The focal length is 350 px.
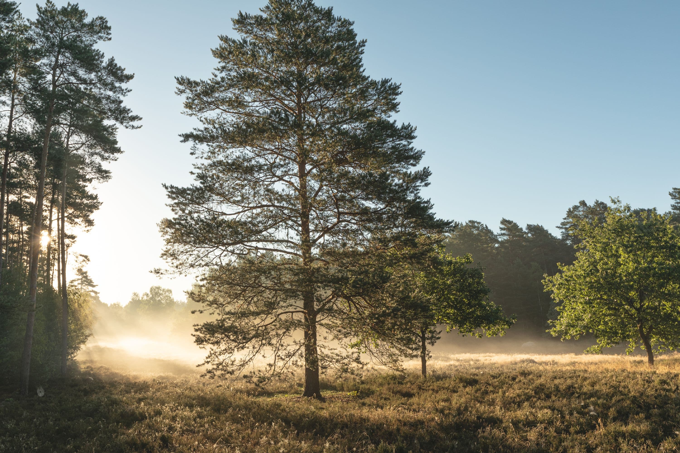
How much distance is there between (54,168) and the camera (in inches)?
898

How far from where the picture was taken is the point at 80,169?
2444 centimetres

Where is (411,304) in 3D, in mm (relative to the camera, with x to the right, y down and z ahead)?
(2347, 2570, 11578)

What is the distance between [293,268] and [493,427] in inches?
275

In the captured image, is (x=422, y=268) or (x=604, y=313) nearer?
(x=422, y=268)

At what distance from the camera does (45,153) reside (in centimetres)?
1803

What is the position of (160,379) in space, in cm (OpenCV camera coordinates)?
(-1170, 999, 2295)

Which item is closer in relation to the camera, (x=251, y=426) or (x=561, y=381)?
(x=251, y=426)

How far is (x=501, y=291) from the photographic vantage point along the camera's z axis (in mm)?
52938

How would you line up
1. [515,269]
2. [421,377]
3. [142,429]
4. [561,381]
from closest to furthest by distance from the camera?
[142,429]
[561,381]
[421,377]
[515,269]

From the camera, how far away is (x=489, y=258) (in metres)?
57.2

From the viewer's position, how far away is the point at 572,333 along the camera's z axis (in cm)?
2027

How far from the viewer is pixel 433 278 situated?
1861 cm

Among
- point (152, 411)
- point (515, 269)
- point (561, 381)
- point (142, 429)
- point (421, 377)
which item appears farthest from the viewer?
point (515, 269)

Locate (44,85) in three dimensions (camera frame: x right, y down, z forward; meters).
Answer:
(-15.14, -7.20, 18.05)

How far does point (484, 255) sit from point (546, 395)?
162ft

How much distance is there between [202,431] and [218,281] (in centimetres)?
474

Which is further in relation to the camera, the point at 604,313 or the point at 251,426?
the point at 604,313

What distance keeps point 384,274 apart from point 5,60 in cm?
1605

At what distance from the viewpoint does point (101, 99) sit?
2022 cm

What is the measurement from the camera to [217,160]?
42.7 ft

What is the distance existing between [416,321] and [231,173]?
8.54 m

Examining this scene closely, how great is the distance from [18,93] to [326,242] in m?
17.7
